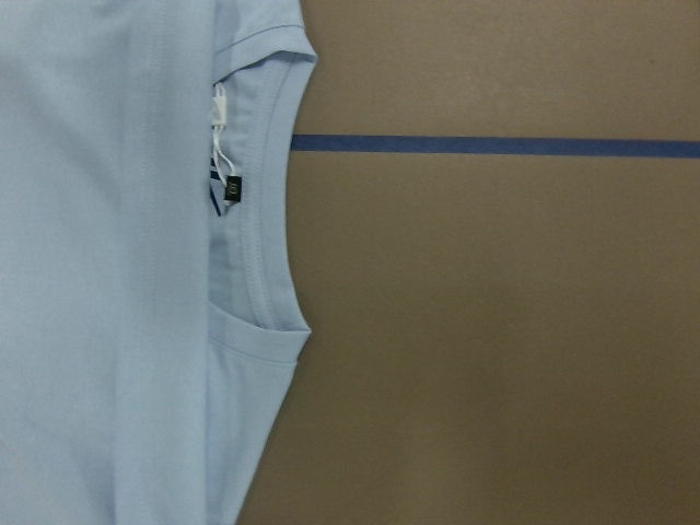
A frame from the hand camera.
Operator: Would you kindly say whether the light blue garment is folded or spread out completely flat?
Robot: The light blue garment is folded over on itself.
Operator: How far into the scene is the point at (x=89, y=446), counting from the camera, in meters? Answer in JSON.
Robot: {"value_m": 0.268}
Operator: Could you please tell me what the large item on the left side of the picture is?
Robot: A light blue shirt
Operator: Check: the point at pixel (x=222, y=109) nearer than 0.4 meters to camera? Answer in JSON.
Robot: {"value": true}
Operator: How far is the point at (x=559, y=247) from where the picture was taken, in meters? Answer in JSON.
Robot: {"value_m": 0.276}
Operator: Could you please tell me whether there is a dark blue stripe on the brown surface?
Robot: Yes, a dark blue stripe runs across the brown surface.
